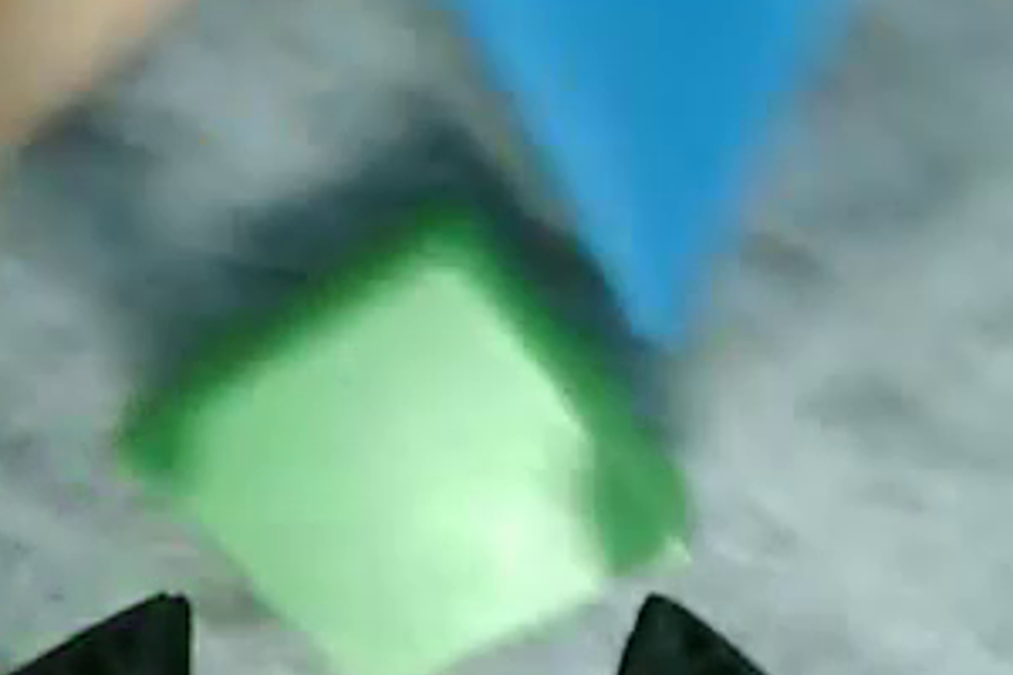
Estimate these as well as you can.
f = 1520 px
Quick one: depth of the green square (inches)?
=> 4.8 inches.
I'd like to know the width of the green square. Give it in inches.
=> 1.4 inches.
